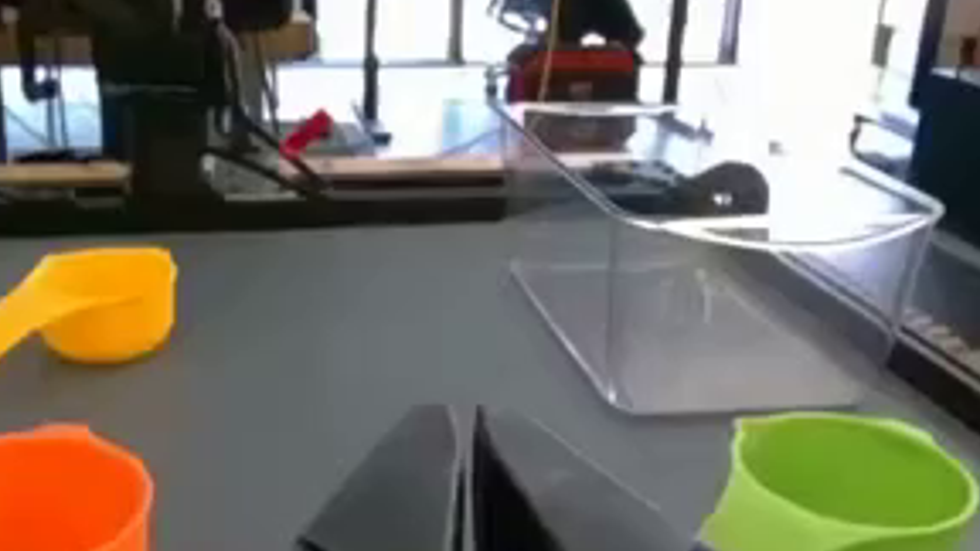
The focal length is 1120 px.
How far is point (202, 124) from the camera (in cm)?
75.9
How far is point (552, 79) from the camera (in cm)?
397.6
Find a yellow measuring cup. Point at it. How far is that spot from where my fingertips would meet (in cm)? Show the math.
Where the fingertips would meet: at (493, 476), depth ≈ 10.9 cm
Yellow measuring cup: at (90, 301), depth ≈ 55.6 cm
Forward = object depth − fingertip depth = 55.6 − 10.9 = 44.7 cm
Right of the fingertips ≈ -15.8 cm
Down from the fingertips ≈ -1.2 cm
Straight-line distance = √(forward² + right² + down²) = √(44.7² + (-15.8)² + (-1.2)²) = 47.4 cm
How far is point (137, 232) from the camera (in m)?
0.788
